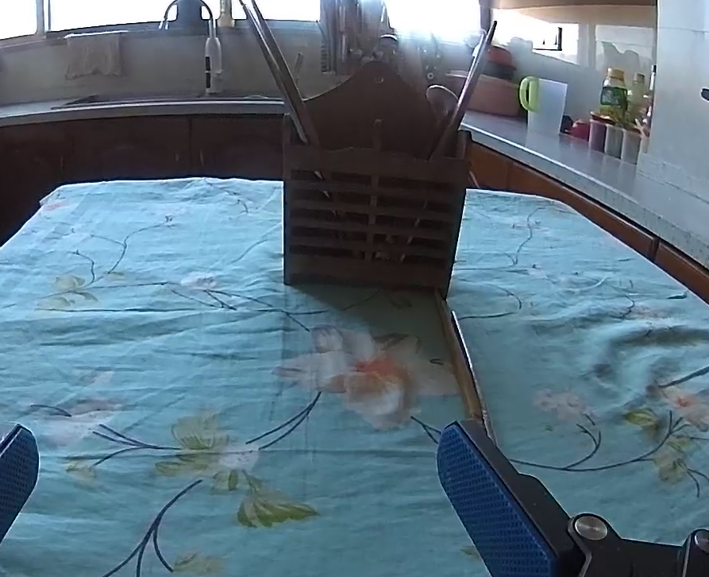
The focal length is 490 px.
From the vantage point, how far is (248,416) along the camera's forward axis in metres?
0.25

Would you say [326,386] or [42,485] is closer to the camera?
[42,485]

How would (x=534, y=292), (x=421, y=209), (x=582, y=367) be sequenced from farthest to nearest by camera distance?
(x=534, y=292), (x=421, y=209), (x=582, y=367)

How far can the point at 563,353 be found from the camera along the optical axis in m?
0.35

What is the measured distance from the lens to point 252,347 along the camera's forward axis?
1.020 ft

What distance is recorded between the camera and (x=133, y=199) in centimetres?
56.6

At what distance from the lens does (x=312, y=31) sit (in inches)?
65.21

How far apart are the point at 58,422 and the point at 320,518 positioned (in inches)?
5.70

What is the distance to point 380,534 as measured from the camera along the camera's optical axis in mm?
195

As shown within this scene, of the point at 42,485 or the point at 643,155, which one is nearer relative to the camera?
the point at 42,485

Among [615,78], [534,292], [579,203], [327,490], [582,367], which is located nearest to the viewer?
[327,490]

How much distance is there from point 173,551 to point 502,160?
1.03 metres

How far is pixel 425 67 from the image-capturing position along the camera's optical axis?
1.69 metres

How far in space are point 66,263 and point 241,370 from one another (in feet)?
0.74

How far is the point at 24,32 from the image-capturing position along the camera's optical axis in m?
1.54

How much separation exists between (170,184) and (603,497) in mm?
625

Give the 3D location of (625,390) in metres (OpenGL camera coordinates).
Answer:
(0.200, -0.071, -0.310)

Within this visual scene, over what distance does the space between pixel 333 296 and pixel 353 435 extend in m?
0.15

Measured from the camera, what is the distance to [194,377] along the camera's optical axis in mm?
273

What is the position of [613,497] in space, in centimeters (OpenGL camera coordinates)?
(14.7, -10.8, -22.1)

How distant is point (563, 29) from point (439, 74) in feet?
1.72

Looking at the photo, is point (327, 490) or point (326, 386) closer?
point (327, 490)

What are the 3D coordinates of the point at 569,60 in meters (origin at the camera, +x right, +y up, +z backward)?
(0.807, 0.772, -1.488)
